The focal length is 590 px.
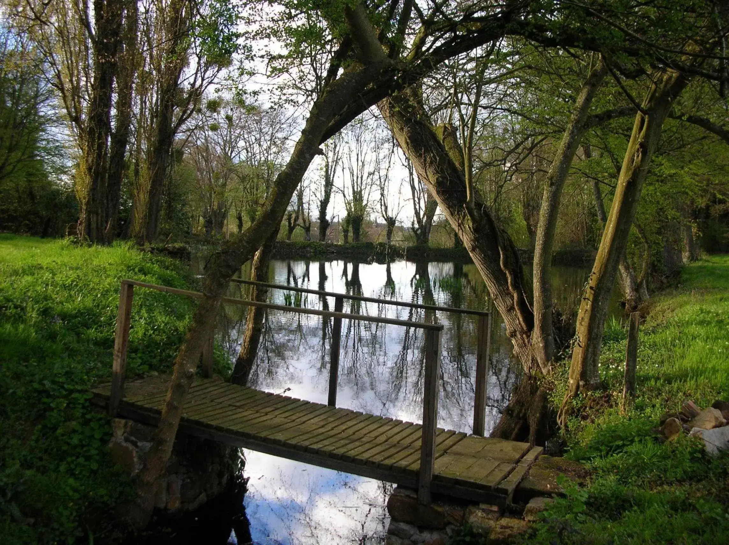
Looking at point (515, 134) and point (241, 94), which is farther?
point (515, 134)

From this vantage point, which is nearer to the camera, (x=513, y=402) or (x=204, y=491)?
(x=204, y=491)

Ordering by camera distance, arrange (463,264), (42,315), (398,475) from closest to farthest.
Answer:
(398,475), (42,315), (463,264)

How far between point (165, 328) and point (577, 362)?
195 inches

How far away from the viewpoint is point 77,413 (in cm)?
537

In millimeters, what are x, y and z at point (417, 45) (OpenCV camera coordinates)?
(615, -2631, 6859)

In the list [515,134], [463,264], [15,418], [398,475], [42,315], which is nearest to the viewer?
[398,475]

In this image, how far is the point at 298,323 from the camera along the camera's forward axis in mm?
14875

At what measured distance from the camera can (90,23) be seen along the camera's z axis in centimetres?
1251

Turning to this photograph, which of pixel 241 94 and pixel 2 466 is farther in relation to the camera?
pixel 241 94

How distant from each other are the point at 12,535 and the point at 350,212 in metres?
39.0

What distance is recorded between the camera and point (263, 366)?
35.0ft

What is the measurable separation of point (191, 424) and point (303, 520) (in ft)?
4.96

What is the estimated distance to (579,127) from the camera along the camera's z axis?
263 inches

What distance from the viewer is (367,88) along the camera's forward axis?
6.88 m

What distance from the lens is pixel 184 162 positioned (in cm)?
3216

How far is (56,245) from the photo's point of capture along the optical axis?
12.3 meters

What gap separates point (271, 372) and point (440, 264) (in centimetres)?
2612

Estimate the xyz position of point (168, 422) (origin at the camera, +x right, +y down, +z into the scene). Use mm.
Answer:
(-1570, 1197, 4727)

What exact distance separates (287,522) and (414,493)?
6.37ft

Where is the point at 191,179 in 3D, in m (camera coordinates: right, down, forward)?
(-9.55, -5.13, 32.62)

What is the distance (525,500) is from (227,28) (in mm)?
5455

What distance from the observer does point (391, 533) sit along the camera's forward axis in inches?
169
